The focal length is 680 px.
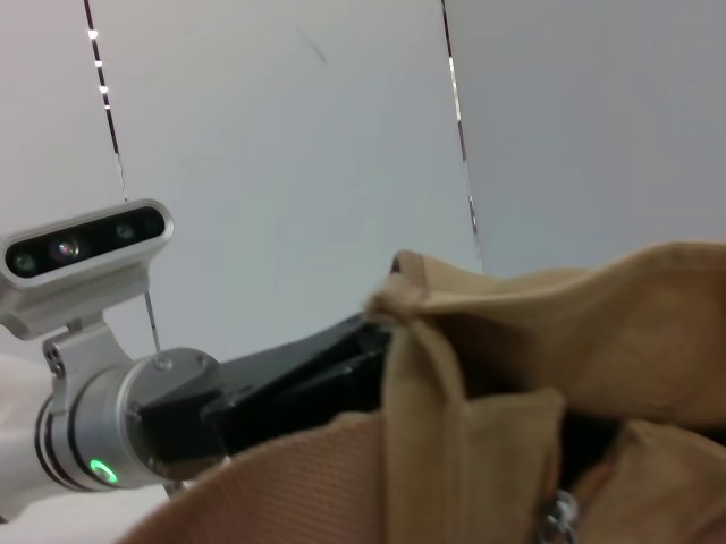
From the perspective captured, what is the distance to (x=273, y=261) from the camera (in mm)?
783

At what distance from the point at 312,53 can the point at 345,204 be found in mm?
172

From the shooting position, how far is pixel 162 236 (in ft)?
1.02

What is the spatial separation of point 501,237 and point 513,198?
56mm

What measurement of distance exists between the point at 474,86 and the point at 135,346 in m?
0.48

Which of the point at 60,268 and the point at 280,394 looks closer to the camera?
the point at 280,394

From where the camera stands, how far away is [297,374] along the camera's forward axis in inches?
7.69

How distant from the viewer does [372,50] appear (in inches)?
31.37

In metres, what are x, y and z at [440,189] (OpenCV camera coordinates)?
(0.086, -0.103, 0.840)

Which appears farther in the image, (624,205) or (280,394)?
(624,205)

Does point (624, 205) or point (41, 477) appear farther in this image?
point (624, 205)

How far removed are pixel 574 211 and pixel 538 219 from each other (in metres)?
0.06

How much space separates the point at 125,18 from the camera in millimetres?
707

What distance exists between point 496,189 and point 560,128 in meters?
0.14

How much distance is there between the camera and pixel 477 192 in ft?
2.76

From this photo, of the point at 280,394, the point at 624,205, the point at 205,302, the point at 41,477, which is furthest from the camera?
the point at 205,302

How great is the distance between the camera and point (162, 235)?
310 millimetres

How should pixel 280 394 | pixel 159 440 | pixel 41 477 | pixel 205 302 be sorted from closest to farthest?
pixel 280 394 < pixel 159 440 < pixel 41 477 < pixel 205 302

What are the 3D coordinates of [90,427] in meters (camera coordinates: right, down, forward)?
(-0.109, 0.060, 0.269)

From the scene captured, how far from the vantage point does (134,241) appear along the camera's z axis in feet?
0.98

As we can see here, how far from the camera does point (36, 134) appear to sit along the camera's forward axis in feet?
2.26

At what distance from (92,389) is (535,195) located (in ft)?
1.84

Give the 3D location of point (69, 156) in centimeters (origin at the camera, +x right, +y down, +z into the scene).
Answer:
(-30.5, -11.8, 70.2)
